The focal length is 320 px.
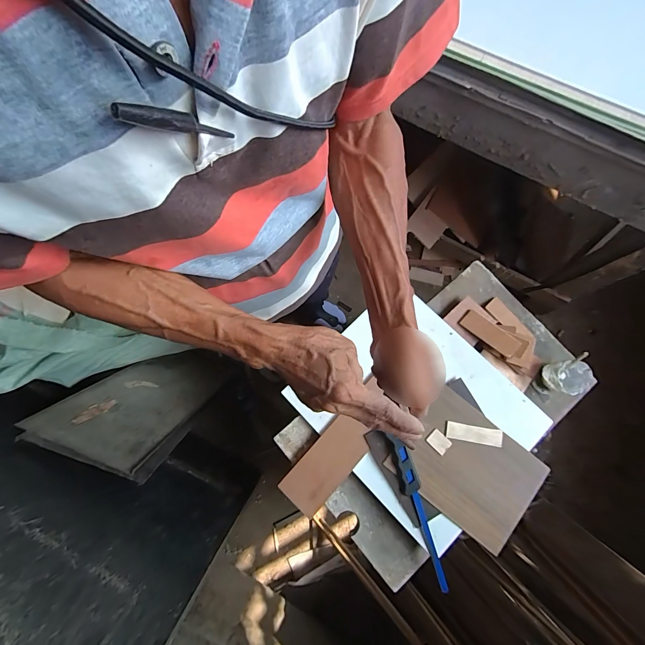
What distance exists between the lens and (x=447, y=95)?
0.69 metres

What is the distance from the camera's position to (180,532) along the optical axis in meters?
0.60

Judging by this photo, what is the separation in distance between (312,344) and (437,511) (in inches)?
18.53

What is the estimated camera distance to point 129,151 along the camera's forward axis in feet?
0.54

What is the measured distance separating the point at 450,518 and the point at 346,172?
592 millimetres

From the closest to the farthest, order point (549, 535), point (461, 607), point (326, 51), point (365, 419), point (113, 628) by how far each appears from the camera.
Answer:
point (326, 51) → point (365, 419) → point (113, 628) → point (549, 535) → point (461, 607)

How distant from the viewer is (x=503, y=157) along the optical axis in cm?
74.7

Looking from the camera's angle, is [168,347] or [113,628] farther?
[168,347]

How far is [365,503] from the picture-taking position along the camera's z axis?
607 millimetres

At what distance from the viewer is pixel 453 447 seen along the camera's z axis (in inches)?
23.65

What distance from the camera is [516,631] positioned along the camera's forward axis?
69.6 cm

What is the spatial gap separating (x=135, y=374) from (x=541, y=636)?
1.16 meters

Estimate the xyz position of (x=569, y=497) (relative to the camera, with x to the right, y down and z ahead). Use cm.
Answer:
(95.4, 67.7, 124.9)

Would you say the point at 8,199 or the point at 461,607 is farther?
the point at 461,607

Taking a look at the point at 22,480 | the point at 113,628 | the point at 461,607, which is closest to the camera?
the point at 113,628

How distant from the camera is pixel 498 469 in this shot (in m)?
0.59

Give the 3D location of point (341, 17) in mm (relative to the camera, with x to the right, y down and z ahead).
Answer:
(11, -169, 179)

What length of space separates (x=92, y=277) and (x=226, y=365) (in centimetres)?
92.1

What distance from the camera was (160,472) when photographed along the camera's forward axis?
2.581 feet

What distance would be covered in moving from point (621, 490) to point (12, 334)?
1.90m

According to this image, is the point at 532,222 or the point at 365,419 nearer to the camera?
the point at 365,419

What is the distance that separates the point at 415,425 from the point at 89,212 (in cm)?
30.9

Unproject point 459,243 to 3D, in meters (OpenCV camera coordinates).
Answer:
(0.490, -0.281, 1.158)
